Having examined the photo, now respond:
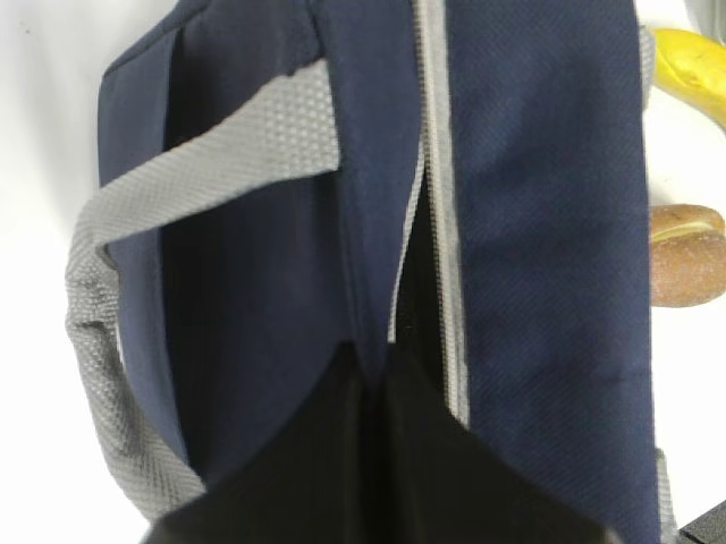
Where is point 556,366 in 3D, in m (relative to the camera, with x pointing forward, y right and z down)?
(0.118, 0.041, 0.024)

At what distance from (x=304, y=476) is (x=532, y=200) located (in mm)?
75

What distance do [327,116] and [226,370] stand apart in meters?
0.074

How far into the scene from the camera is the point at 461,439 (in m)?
0.082

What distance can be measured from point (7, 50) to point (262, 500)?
1.013ft

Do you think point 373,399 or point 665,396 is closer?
point 373,399

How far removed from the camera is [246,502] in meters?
0.063

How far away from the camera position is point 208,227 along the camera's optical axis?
14.3 centimetres

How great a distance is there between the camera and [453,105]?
4.39 inches

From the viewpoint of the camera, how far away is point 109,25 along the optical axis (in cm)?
29.5

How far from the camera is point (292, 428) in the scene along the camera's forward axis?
0.083 metres

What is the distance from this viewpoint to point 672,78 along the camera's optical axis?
342 millimetres

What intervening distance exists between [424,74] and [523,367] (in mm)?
64

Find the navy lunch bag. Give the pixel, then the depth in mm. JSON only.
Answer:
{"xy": [543, 170], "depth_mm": 118}

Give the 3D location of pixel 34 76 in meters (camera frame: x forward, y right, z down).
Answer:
(0.289, -0.168, -0.091)

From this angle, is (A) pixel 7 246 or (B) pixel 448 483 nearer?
(B) pixel 448 483

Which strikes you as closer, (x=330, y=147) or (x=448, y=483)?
(x=448, y=483)

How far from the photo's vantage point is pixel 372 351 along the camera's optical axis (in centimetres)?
10.7
